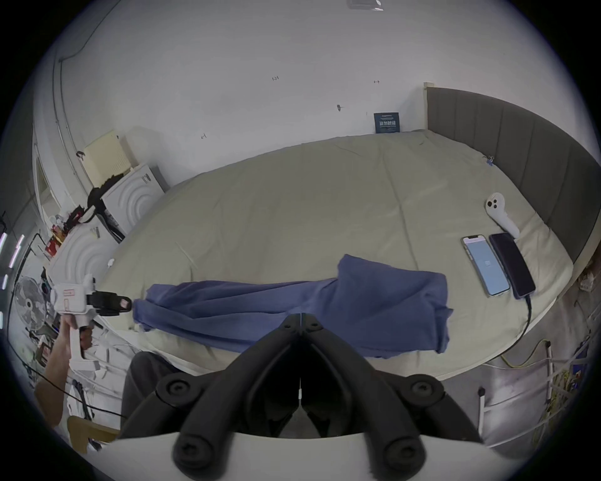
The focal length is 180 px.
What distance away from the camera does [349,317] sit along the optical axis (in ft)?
0.781

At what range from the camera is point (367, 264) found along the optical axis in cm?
28.9

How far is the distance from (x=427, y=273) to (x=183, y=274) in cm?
55.6

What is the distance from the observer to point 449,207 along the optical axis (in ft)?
1.123

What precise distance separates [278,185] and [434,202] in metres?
0.509

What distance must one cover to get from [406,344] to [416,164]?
584mm

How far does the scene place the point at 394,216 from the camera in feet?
1.231

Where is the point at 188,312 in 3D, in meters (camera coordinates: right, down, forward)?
(-0.235, 0.151, 0.305)

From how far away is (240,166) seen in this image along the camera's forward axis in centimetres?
97.6

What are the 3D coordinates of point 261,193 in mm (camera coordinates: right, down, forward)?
(-140, -171, 611)

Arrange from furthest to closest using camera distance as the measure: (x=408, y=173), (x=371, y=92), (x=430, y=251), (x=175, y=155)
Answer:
(x=175, y=155) → (x=371, y=92) → (x=408, y=173) → (x=430, y=251)

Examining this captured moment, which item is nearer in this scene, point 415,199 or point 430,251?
point 430,251

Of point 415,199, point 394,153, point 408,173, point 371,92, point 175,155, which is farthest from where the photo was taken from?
point 175,155

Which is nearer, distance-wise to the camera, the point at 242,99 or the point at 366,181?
the point at 366,181

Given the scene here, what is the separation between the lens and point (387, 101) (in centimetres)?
83.3

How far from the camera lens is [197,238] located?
1.686ft

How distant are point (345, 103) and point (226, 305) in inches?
48.48

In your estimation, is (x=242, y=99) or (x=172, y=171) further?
(x=172, y=171)

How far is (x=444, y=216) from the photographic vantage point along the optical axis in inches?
13.07

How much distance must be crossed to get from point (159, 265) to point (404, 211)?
0.744m

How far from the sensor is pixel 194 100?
0.871m

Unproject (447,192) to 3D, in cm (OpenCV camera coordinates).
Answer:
(41.4, -13.7, 37.8)

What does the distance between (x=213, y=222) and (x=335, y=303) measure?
480 millimetres
